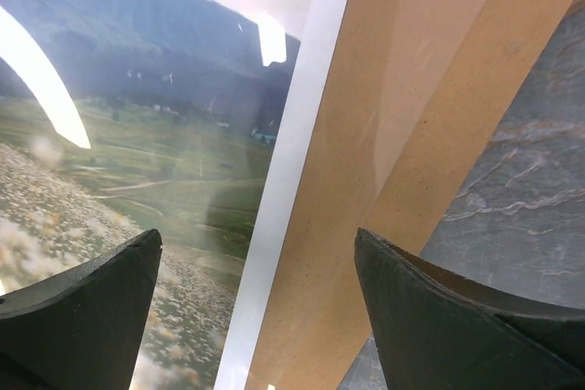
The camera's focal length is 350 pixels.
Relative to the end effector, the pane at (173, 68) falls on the left.
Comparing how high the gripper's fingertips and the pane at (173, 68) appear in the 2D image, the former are lower.
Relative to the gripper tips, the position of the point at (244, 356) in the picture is lower.
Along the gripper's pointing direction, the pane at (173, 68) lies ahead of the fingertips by 8 cm.
